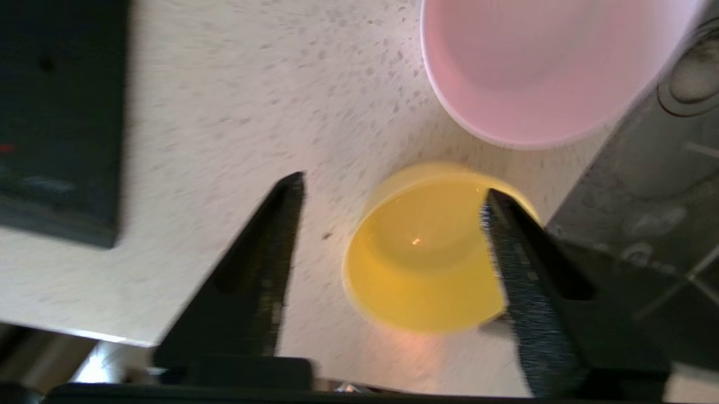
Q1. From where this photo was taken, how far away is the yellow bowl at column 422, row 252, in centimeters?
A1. 25.4 cm

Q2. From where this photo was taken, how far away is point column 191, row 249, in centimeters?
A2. 25.5 cm

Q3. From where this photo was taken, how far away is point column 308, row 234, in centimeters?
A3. 25.4 cm

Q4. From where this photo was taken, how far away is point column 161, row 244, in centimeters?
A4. 25.0 cm

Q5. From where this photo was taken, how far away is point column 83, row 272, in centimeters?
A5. 25.7 cm

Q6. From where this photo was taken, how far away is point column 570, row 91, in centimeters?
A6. 20.0 cm

